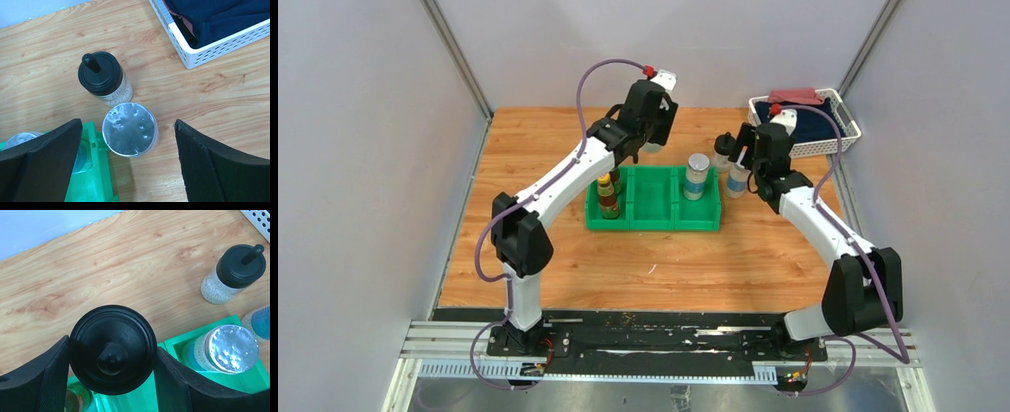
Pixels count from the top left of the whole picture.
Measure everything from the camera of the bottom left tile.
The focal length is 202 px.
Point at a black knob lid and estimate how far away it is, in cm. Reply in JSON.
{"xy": [112, 348], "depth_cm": 11.6}
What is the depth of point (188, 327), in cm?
38.8
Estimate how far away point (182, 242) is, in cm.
42.3
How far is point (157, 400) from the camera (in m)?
0.126
